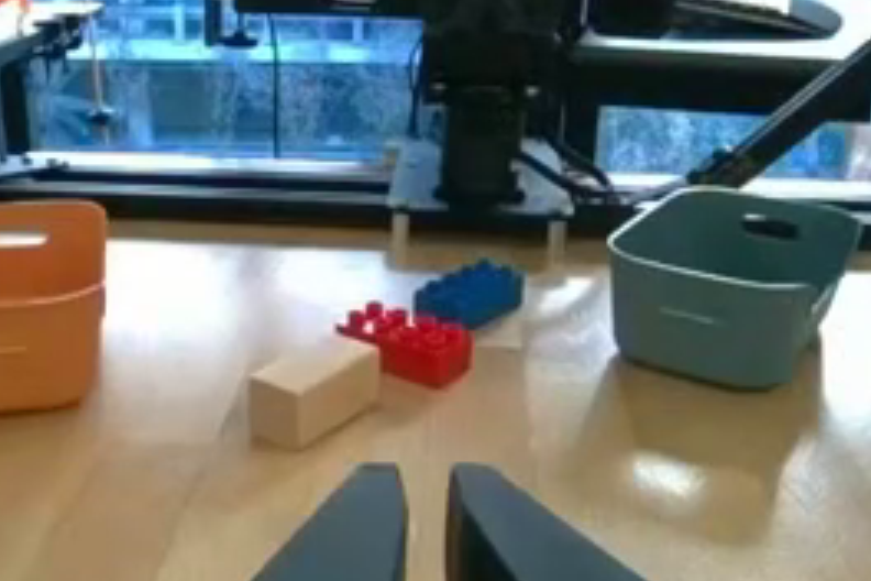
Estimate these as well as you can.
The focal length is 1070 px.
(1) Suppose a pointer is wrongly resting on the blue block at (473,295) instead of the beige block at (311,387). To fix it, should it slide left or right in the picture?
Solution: Left.
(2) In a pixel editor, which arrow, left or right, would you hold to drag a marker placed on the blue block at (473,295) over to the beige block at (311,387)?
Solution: Left.
